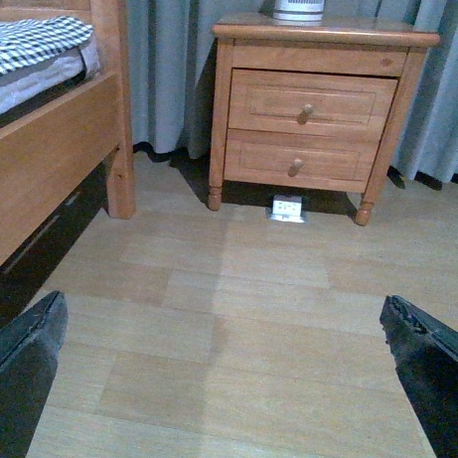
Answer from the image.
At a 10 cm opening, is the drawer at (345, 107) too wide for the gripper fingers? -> yes
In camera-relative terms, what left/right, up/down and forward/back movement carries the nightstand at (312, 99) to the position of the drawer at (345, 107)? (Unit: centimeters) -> 7.5 cm to the right, 2.0 cm down and 0.6 cm back
